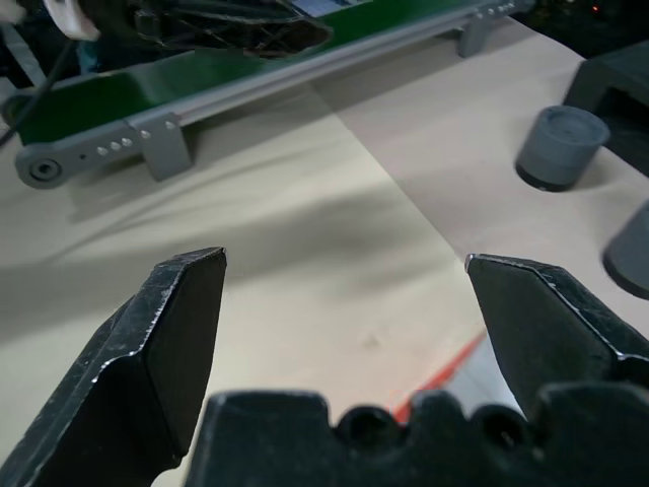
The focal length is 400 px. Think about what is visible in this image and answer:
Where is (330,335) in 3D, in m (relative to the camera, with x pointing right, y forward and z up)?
(0.007, 0.291, -0.068)

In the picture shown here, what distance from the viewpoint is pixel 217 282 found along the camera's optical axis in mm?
98

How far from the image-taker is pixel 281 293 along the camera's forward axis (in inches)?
12.34

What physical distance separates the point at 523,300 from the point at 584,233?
0.35m

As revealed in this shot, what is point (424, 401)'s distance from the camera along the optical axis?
0.05m

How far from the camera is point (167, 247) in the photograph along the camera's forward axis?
34.3 cm

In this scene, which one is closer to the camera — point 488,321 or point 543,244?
point 488,321

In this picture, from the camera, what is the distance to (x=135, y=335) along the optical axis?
0.06 m

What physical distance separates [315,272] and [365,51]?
0.913 ft

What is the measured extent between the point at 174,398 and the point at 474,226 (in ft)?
1.13

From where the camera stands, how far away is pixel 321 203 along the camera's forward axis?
38.0cm

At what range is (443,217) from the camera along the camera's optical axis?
37.5 centimetres

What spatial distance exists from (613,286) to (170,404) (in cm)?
37.3

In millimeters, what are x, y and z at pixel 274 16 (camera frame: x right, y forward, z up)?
(-24, 203, 115)

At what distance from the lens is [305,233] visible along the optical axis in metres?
0.35

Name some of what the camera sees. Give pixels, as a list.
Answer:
- green conveyor (203, 87)

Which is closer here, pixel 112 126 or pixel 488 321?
pixel 488 321

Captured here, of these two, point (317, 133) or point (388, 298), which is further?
point (317, 133)
